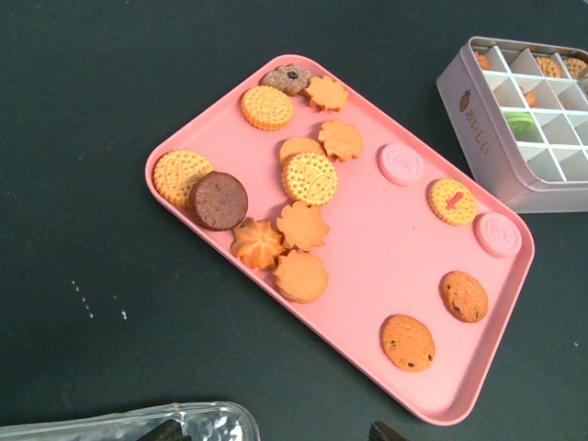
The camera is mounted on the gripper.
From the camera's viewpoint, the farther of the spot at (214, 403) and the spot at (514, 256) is the spot at (514, 256).
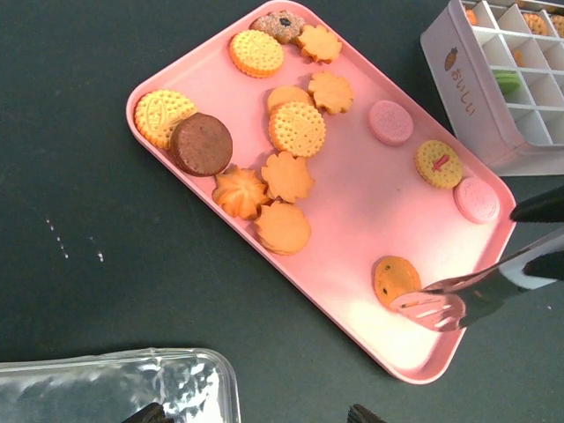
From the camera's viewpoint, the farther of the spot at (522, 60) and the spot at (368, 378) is the spot at (522, 60).
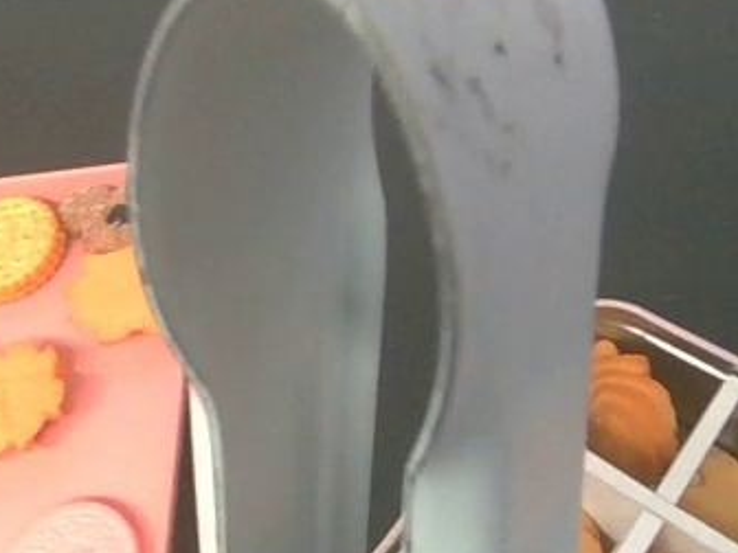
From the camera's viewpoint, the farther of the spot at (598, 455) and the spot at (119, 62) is the spot at (119, 62).
